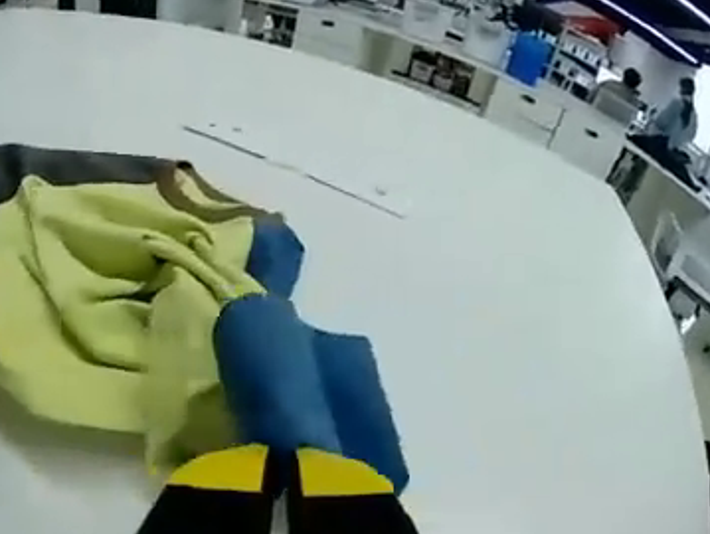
Next, the distance between the point at (287, 252) and the point at (396, 34). Give it in millimeters.
=> 2115 mm
how far away is the point at (117, 463) from the camera in this shot
Give it in millimeters.
=> 171 mm
whats closer to the camera the point at (394, 194) or the point at (491, 169)
=> the point at (394, 194)
Is the separation between the point at (196, 315) and the camera under 500 mm?
=> yes
Is it the case that the point at (133, 4) is closer to the camera than the point at (287, 252)?
=> no
Let me know the depth of the point at (396, 34). Give it in millimeters.
=> 2004 mm
